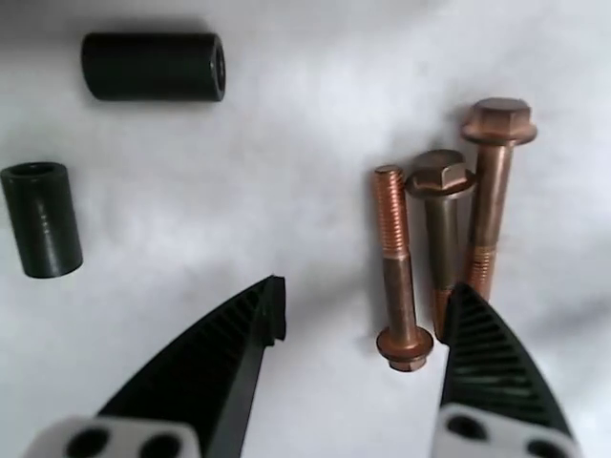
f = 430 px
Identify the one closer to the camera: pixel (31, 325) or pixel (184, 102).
Pixel (184, 102)
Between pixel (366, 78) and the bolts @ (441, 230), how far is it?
Approx. 5.4 cm
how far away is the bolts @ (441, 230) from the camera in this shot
Approx. 14.0 cm
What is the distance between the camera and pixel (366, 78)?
Approx. 13.2 cm
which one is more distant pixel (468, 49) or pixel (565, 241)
Pixel (565, 241)
